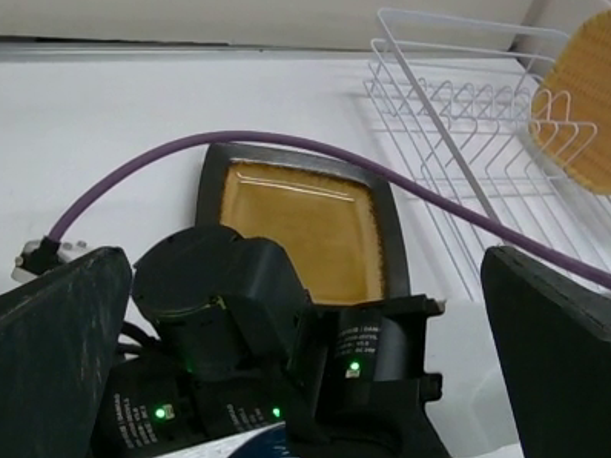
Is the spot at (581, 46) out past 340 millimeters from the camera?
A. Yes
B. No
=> A.
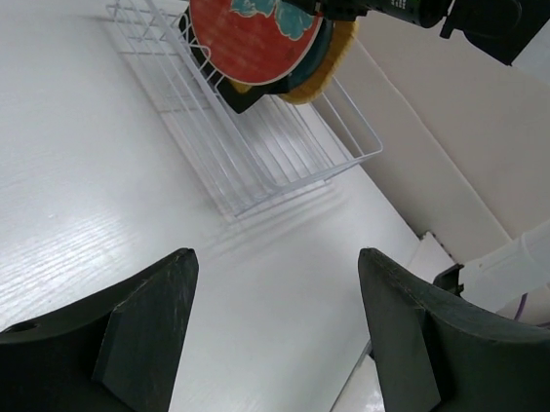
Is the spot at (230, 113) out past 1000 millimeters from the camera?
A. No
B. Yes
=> A.
